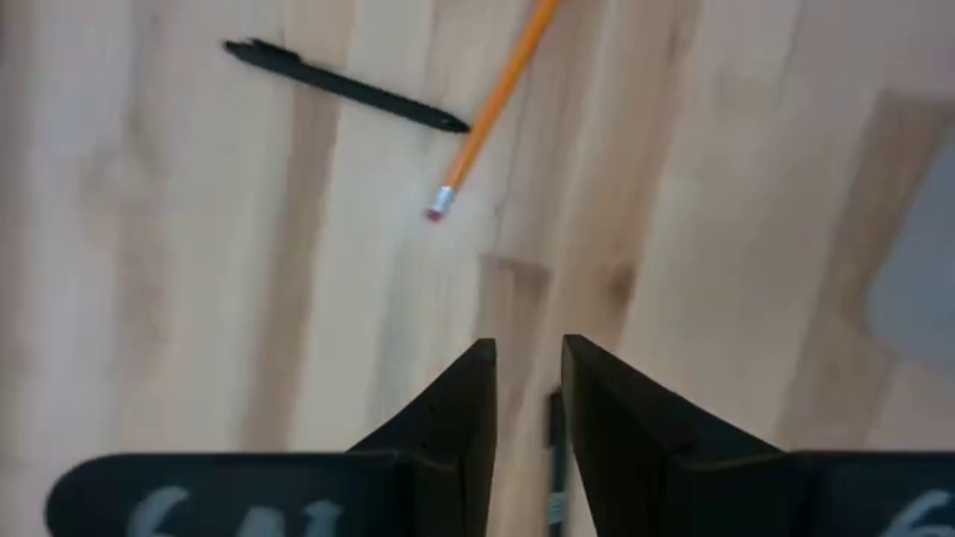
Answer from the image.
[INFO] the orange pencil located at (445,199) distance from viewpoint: 0.26 metres
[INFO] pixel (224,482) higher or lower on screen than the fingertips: lower
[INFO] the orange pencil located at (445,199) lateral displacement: left 0.03 metres
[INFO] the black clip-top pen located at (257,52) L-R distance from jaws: left 0.13 metres
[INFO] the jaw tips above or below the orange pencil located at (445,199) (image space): below
